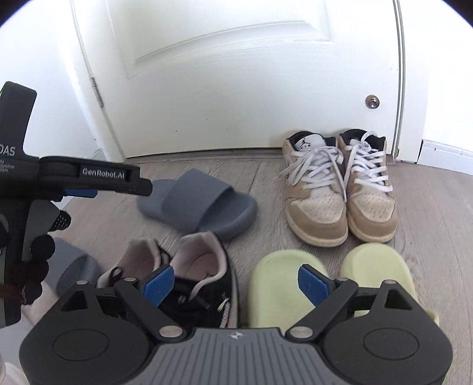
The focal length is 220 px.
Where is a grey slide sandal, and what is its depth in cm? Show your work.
Position in the image: (196, 202)
Endpoints: (183, 233), (211, 176)
Size in the image = √((211 - 183)² + (233 - 176)²) = 64 px
Physical size ≈ 10.5 cm
Distance = focal length × physical size / size in the image = 220 × 10.5 / 64 = 36.1 cm
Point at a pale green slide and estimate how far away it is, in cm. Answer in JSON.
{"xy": [370, 264], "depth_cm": 23.4}
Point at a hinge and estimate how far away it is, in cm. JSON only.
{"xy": [92, 79], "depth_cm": 47.2}
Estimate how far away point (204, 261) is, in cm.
28.3
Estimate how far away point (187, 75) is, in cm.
43.6
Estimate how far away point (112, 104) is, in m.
0.53
